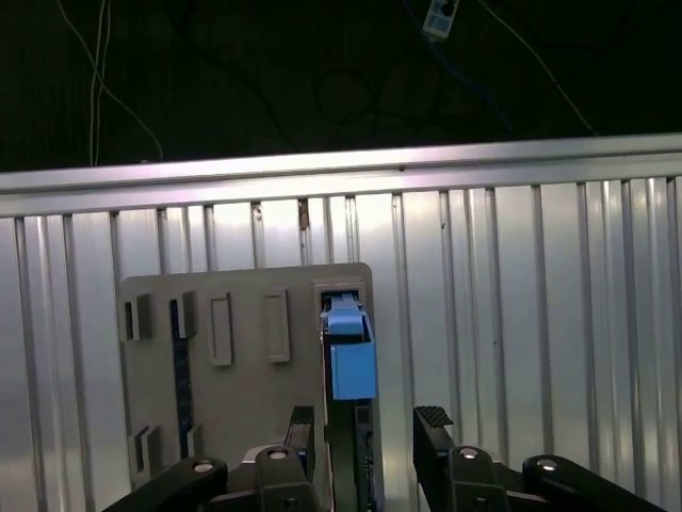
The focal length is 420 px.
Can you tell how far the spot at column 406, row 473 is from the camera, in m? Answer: Approx. 0.364 metres.
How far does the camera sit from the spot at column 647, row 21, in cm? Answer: Approx. 120.0 centimetres.
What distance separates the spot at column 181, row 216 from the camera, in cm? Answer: Approx. 35.7 centimetres.
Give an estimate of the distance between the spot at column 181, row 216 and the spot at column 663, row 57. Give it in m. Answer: Approx. 1.469 metres.
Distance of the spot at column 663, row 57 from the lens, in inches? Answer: Approx. 47.4 inches.
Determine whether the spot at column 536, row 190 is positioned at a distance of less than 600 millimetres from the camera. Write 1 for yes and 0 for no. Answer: 1
